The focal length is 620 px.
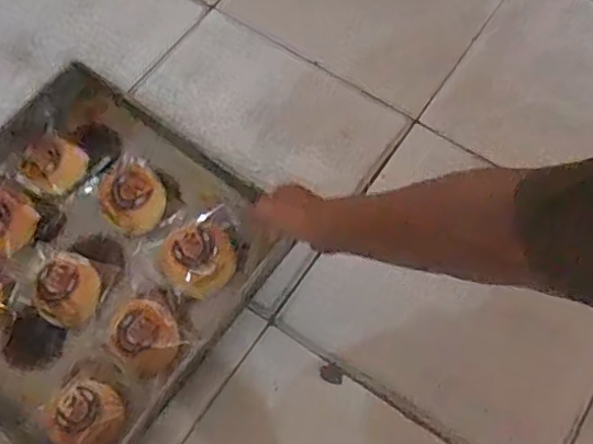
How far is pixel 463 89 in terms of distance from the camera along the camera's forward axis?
1.06 meters

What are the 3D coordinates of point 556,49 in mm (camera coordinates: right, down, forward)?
(433, -288, 1050)

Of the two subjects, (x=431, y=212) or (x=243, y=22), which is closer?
(x=431, y=212)

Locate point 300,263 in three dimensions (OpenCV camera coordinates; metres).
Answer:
(0.005, 0.056, 0.837)

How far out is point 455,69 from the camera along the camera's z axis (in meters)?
1.05

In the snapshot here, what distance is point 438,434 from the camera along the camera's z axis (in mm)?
781

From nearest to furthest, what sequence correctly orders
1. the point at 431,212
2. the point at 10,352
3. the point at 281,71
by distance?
the point at 431,212 → the point at 10,352 → the point at 281,71

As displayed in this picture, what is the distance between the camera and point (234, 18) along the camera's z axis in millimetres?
1014

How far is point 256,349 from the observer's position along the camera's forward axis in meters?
0.83

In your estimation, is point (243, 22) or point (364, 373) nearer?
point (364, 373)

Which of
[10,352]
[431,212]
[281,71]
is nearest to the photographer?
[431,212]

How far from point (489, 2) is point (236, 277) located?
663 mm

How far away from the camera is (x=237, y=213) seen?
0.82 m

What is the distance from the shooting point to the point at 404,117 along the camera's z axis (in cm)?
99.3

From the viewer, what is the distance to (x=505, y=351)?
81.4 cm

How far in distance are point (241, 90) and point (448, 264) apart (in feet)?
1.97

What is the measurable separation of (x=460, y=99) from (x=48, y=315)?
732 mm

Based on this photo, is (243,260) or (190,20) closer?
(243,260)

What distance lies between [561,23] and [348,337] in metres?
0.65

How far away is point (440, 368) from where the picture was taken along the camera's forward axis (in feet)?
2.67

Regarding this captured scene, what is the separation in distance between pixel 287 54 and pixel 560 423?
661mm

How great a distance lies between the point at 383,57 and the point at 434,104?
11.5 centimetres

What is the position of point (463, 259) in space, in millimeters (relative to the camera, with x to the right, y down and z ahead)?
(132, 30, 494)
